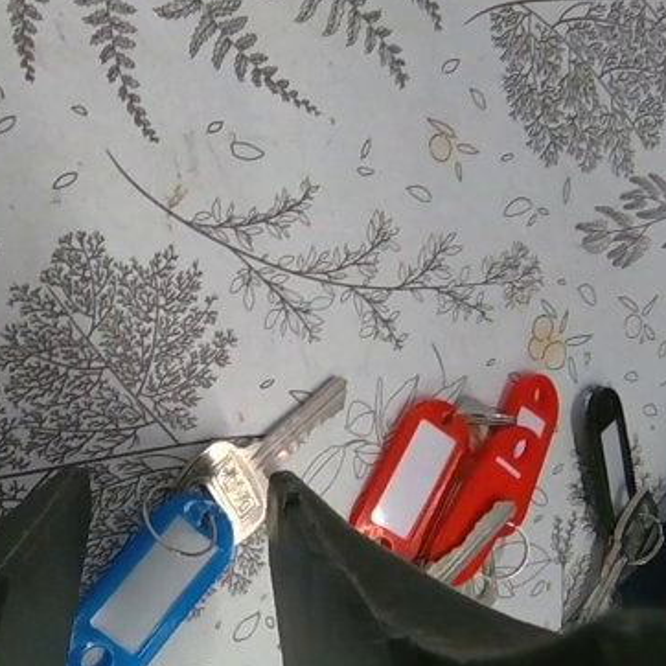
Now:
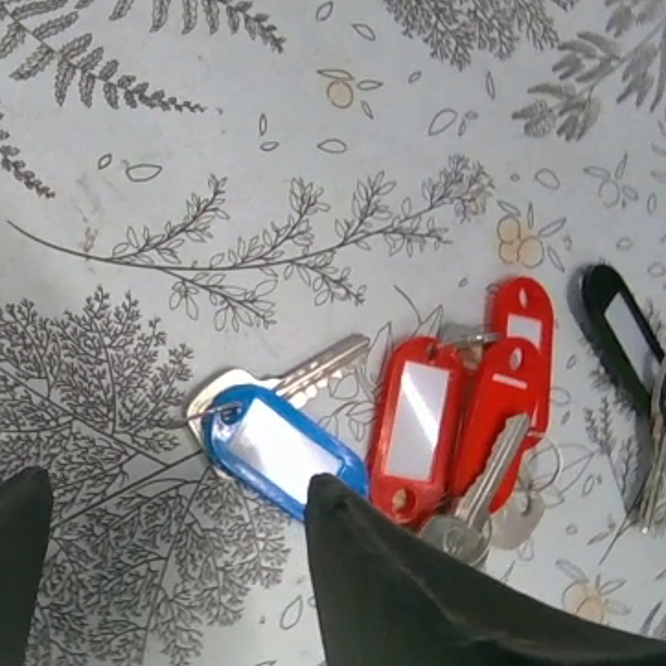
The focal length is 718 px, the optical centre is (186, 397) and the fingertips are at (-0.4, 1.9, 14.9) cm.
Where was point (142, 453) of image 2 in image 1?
[159, 423]
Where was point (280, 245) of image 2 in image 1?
[346, 268]
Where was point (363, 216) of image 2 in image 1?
[425, 268]
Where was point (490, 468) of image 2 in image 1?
[466, 543]
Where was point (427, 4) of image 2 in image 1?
[537, 96]
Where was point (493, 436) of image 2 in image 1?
[479, 515]
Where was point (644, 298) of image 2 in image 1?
[633, 432]
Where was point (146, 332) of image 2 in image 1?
[200, 305]
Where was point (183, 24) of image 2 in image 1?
[325, 26]
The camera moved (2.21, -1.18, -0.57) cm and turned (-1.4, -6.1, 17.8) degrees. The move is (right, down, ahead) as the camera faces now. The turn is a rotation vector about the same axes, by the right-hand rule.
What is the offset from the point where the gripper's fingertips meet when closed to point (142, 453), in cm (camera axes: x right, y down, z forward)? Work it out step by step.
Same point in image 1: (159, 423)
Lens distortion: small
With the camera's turn undone = (159, 423) rotated by (1.4, 6.1, -17.8) degrees = (241, 401)
Disparity in x = 241 − 142 = 99 px
Pixels from centre = 241 − 186 = 55 px
Depth = (focal length × move right − pixels from centre × move ahead) ÷ disparity = (718 × 2.21 − 55 × (-0.57)) ÷ 99 = (1586.78 − (-31.35)) ÷ 99 = 1618.13 ÷ 99 = 16.3 cm
Right of the camera = (x − centre x) × depth ÷ focal length = (142 − 186) × 16.3 ÷ 718 = -1.0 cm
Down from the camera = (y − centre y) × depth ÷ focal length = (453 − 397) × 16.3 ÷ 718 = 1.3 cm
Offset = (right, down, depth) − fingertips = (-1.0, 1.3, 16.3) − (-0.4, 1.9, 14.9) = (-0.6, -0.6, 1.4) cm
Would the fingertips close on that exact spot? maybe
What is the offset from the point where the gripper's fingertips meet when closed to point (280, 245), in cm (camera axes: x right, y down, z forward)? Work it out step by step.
Same point in image 1: (346, 268)
Lens distortion: small
With the camera's turn undone = (346, 268) rotated by (1.4, 6.1, -17.8) degrees = (376, 190)
Disparity in x = 376 − 280 = 96 px
Pixels from centre = 376 − 186 = 190 px
Depth = (focal length × move right − pixels from centre × move ahead) ÷ disparity = (718 × 2.21 − 190 × (-0.57)) ÷ 96 = (1586.78 − (-108.3)) ÷ 96 = 1695.08 ÷ 96 = 17.7 cm
Right of the camera = (x − centre x) × depth ÷ focal length = (280 − 186) × 17.7 ÷ 718 = 2.3 cm
Down from the camera = (y − centre y) × depth ÷ focal length = (245 − 397) × 17.7 ÷ 718 = -3.7 cm
Offset = (right, down, depth) − fingertips = (2.3, -3.7, 17.7) − (-0.4, 1.9, 14.9) = (2.7, -5.6, 2.8) cm
Would the fingertips close on that exact spot? no
